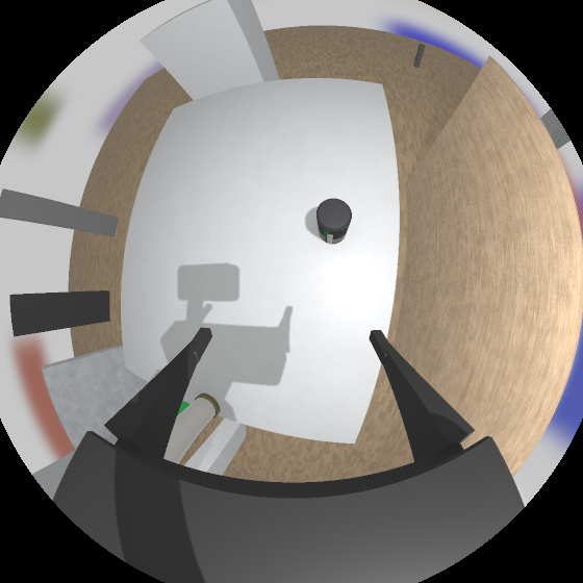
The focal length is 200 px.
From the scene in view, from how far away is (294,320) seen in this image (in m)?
0.48

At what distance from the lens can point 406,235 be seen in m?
1.12

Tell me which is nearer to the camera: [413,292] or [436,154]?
[436,154]

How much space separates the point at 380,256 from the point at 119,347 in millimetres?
1380

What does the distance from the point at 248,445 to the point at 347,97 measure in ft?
7.64

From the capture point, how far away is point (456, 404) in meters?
0.41

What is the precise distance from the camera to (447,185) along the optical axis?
592 millimetres

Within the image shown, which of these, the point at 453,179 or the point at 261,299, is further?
the point at 453,179

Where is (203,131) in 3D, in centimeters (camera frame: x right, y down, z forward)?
(-32.7, -59.4, 51.4)

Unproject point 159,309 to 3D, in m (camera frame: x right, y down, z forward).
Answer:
(-0.436, 0.060, 0.553)

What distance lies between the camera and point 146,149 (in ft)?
5.03

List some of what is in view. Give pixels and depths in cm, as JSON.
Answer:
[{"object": "can", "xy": [333, 220], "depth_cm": 33.4}]

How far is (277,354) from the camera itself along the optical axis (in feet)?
1.59

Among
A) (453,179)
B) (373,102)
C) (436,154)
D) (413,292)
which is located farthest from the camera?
(413,292)

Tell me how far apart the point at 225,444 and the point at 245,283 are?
1.18 meters

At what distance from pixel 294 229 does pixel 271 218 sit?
6.8cm

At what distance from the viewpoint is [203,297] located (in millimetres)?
519

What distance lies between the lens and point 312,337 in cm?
46.9
